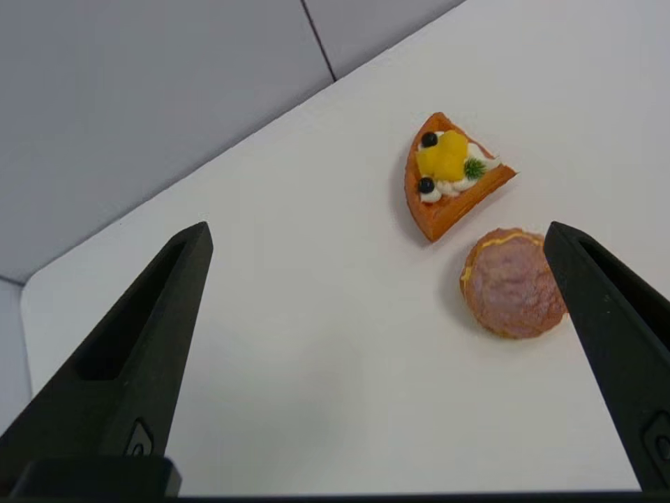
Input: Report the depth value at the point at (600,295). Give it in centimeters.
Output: about 9.5 cm
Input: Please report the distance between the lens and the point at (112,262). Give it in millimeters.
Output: about 461 mm
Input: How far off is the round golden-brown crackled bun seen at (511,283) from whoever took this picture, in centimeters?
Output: about 27.9 cm
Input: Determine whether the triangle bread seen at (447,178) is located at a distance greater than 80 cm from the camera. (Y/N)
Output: N
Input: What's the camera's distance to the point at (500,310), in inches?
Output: about 11.2 in
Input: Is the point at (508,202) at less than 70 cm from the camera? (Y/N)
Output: Y
